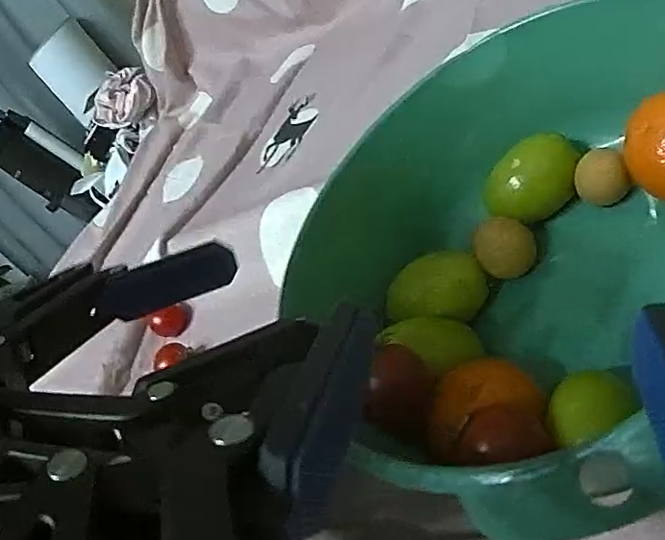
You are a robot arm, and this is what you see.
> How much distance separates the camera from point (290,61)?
68.5 cm
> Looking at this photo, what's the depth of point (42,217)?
217.2 cm
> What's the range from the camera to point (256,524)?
7.6 cm
